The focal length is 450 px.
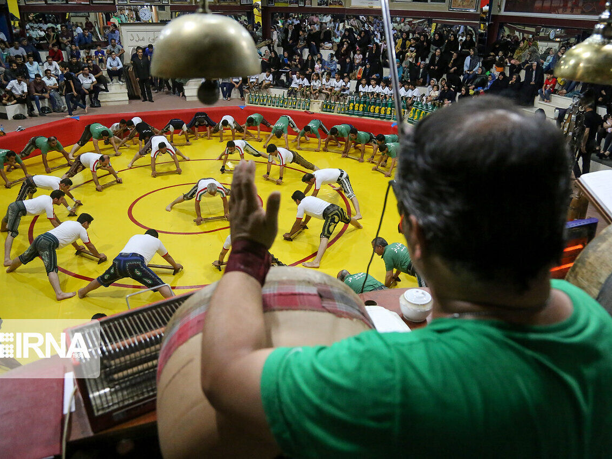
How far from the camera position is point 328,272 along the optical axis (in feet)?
21.8

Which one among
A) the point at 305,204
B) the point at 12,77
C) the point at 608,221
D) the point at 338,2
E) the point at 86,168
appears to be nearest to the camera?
the point at 608,221

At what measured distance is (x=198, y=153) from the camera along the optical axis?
11841 mm

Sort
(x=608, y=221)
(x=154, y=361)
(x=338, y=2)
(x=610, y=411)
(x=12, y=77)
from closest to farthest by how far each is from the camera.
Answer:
1. (x=610, y=411)
2. (x=154, y=361)
3. (x=608, y=221)
4. (x=12, y=77)
5. (x=338, y=2)

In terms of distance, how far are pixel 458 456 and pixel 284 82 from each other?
59.0ft

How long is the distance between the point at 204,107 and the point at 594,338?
45.7 feet

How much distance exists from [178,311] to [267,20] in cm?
2313

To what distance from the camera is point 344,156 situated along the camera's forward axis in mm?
12023

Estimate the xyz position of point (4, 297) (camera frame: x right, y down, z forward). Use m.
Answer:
(-3.97, 0.90, 5.90)

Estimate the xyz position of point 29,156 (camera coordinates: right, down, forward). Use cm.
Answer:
(-681, -179, 1105)

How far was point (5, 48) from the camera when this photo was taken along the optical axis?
1399 centimetres

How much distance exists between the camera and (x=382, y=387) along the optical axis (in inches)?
31.4

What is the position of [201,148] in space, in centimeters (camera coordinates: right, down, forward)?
(-286, -220, 1224)

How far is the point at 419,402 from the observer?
79 cm

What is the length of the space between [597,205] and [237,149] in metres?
9.21

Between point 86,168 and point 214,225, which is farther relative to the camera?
point 86,168

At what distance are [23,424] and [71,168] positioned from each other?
891 centimetres

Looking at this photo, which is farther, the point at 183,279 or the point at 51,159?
the point at 51,159

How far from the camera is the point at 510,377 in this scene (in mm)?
815

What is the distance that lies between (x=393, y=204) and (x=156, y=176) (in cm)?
530

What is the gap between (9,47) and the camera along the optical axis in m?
14.4

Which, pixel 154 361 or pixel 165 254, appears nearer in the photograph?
pixel 154 361

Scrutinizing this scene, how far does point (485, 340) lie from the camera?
848 millimetres
